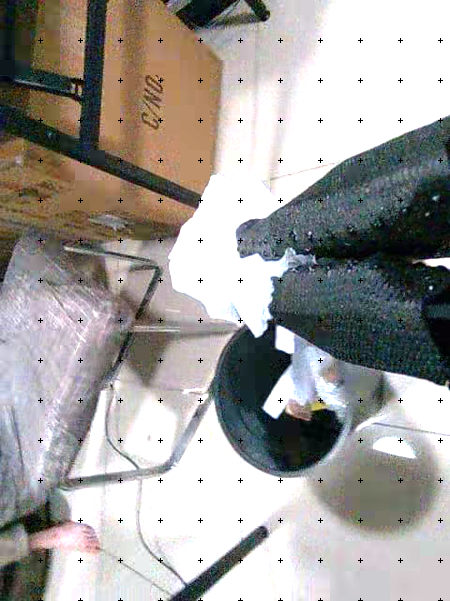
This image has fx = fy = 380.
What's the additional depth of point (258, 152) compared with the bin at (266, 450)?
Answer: roughly 0.282 metres
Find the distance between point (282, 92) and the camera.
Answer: roughly 0.871 metres
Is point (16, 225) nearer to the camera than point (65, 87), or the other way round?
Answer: point (65, 87)
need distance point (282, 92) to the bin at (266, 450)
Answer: roughly 0.764 metres
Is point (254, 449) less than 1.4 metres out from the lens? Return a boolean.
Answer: true
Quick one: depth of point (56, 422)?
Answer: roughly 0.624 metres
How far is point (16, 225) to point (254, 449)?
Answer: roughly 0.882 metres
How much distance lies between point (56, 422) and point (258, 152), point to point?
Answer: roughly 0.708 metres
